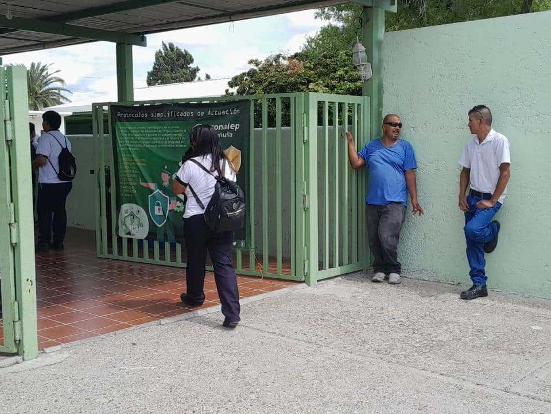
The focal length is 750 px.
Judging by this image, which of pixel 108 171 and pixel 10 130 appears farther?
pixel 108 171

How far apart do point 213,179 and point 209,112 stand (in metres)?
2.03

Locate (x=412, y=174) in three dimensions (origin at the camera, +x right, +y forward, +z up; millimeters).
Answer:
(1320, 7194, 312)

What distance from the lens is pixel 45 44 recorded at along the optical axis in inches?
464

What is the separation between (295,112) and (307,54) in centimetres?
636

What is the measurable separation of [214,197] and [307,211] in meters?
1.73

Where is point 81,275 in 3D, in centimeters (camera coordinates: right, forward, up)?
(-202, 778, -71)

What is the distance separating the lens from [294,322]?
584cm

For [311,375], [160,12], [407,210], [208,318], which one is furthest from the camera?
[160,12]

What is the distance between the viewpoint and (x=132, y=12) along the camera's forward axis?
9247 millimetres

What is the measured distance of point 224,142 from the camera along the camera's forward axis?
7.47 metres

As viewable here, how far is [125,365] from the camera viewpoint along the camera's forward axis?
4.76 meters

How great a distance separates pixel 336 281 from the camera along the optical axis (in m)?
7.40

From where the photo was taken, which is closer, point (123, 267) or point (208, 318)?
point (208, 318)

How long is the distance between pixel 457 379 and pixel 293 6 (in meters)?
5.42

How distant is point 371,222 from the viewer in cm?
742

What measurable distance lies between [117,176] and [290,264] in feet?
7.14

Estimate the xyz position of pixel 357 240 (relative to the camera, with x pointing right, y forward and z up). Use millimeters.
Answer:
(858, 7799, -344)

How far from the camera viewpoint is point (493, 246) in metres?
6.77

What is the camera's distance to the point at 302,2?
8293 mm

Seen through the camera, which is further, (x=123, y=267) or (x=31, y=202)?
(x=123, y=267)

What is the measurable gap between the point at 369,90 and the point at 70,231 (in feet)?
18.6

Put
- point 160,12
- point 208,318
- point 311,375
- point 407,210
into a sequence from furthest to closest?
point 160,12 → point 407,210 → point 208,318 → point 311,375
